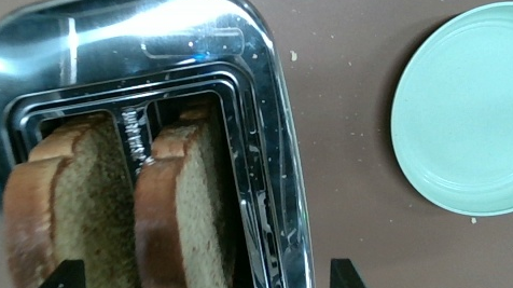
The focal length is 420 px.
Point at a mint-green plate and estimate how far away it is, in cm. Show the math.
Position in the image: (484, 108)
Endpoints: (483, 5), (483, 215)
Span in pixels = 215 − 5 = 210 px
Real span ≈ 19.9 cm
Depth = focal length × real span / span in pixels = 420 × 19.9 / 210 = 39.8 cm
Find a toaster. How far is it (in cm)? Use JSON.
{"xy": [132, 49], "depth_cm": 19.1}
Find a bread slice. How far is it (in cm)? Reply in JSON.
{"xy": [67, 197], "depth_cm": 17.7}
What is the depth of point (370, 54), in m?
0.384
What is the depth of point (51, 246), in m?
0.160
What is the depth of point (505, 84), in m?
0.391
